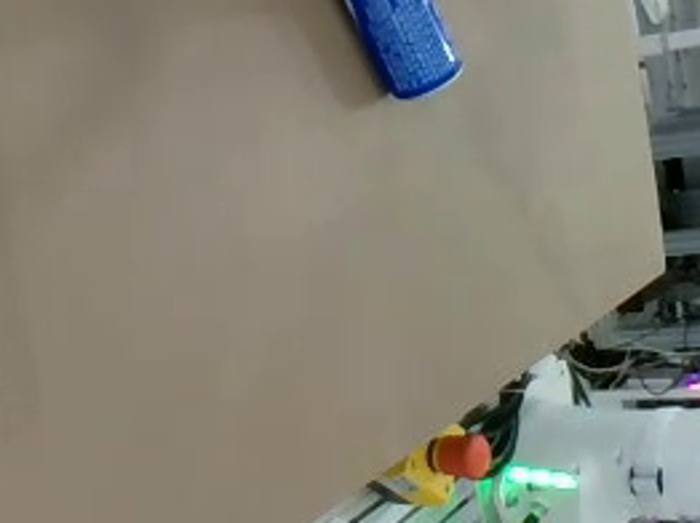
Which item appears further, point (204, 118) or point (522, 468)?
point (522, 468)

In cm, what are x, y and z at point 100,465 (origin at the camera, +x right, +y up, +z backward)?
(-13.2, -10.6, -49.1)

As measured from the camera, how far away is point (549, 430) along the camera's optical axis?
99.8cm

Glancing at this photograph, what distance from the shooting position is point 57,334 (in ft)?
1.550

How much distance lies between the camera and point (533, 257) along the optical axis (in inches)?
37.86

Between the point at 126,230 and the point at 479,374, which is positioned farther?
the point at 479,374

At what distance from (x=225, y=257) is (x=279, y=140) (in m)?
0.100

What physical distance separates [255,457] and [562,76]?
0.604 m

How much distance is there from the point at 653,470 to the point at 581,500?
0.082m

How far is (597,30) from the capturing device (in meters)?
1.084

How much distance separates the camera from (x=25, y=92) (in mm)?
459

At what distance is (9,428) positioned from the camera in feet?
1.445

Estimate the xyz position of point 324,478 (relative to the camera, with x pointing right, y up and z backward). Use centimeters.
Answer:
(-1.8, -14.8, -64.8)

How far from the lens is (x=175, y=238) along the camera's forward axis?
55.2 cm

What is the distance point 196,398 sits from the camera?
558 mm

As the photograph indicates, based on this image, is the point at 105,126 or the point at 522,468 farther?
the point at 522,468

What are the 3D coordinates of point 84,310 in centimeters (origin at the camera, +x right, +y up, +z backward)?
(-13.8, -2.5, -48.8)

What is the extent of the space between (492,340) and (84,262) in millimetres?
483

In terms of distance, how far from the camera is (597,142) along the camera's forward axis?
3.498ft

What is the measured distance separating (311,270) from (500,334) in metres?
0.286

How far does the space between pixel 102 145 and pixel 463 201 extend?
43.8 cm
